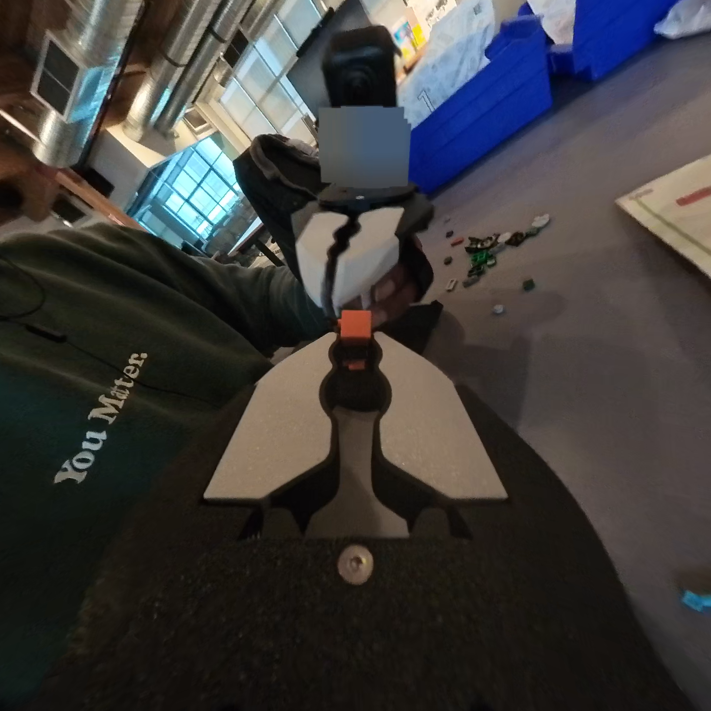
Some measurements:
Query: i need the depth for the orange lego brick at pixel <356, 325>
(Unit: m) Leave out the unit.
Result: 0.120
Query: Between the surface at <256, 341> and the surface at <506, 202>, which is nearer the lens?
Result: surface at <506, 202>
Query: Less than 0.58 metres from the camera: is that where the surface at <475, 204> is?
Result: Yes.
Query: Say whether the surface at <73, 706> sits closer to the lens than the surface at <291, 494> does.
Result: Yes.
Query: Estimate the distance that separates the orange lego brick at pixel <356, 325> and the surface at <475, 204>. (Unit: m) Leave out the unit.
Result: 0.378
Query: How far from the camera would you say the surface at <24, 213> is in m? Leave out the unit.
Result: 4.081
Query: Camera-to-surface at <427, 22> range in m? Leave out the unit.
Result: 2.122
